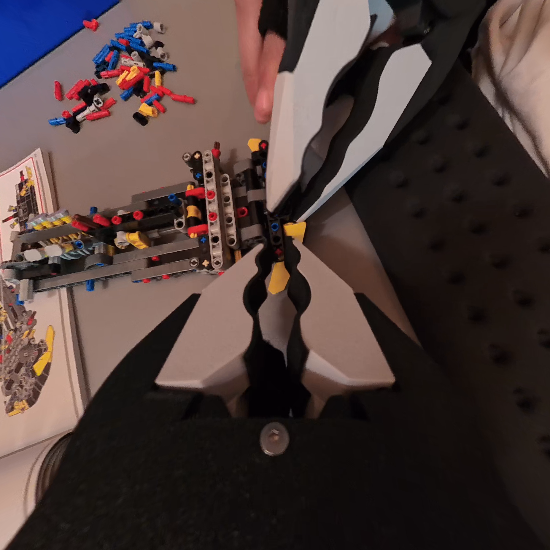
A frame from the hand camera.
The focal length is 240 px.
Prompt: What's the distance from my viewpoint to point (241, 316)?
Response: Approx. 8.5 cm

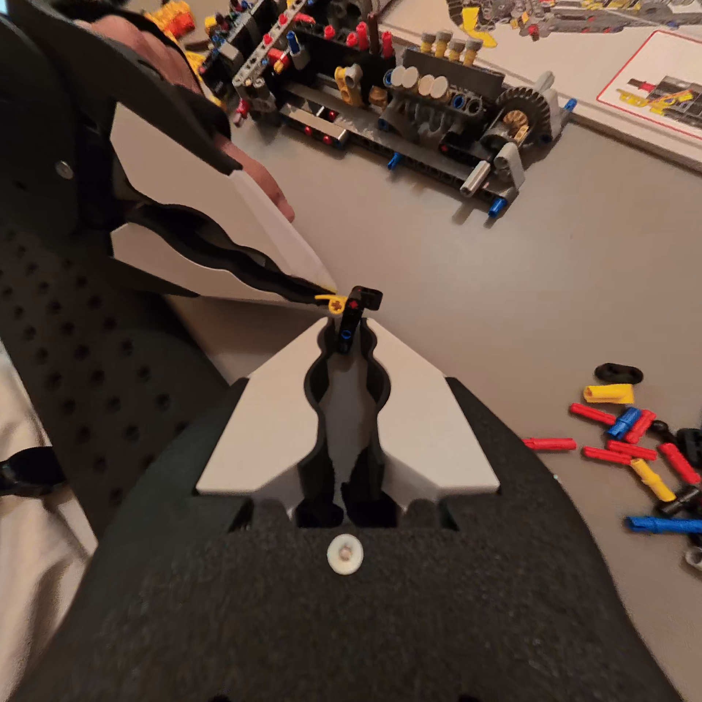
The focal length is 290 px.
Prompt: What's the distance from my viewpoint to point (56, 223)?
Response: Approx. 12.5 cm

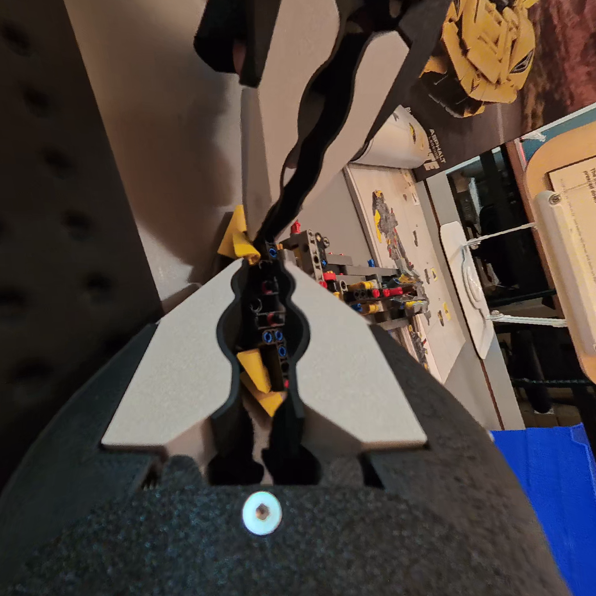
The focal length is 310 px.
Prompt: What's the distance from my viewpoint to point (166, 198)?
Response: Approx. 14.9 cm

